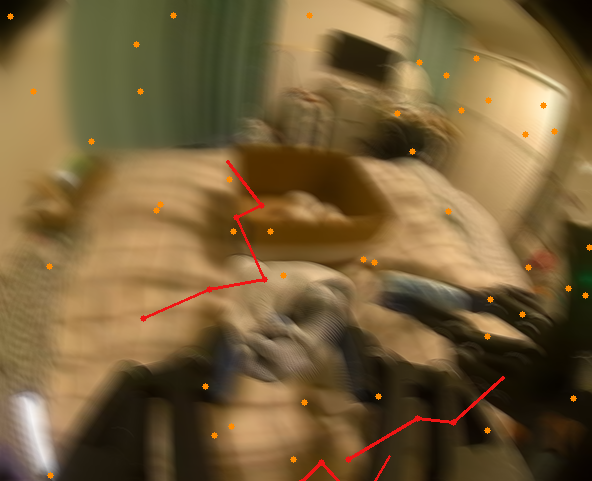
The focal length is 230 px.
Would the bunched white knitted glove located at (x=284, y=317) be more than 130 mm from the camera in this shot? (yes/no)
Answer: No
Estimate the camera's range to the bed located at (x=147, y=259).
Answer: Approx. 241 mm
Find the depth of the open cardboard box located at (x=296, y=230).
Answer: Approx. 263 mm
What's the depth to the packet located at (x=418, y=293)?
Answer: Approx. 154 mm
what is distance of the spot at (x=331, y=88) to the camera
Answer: Approx. 1619 mm
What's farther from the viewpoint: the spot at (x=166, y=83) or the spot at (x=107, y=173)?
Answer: The spot at (x=166, y=83)
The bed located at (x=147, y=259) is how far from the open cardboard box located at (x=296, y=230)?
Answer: Approx. 185 mm
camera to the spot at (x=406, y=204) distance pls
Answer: Approx. 429 mm
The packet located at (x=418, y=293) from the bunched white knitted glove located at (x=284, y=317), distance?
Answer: Approx. 114 mm
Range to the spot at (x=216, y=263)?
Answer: Approx. 282 mm
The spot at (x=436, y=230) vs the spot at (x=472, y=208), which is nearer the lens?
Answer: The spot at (x=436, y=230)
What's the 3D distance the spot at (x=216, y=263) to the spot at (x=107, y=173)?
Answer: Approx. 446 mm
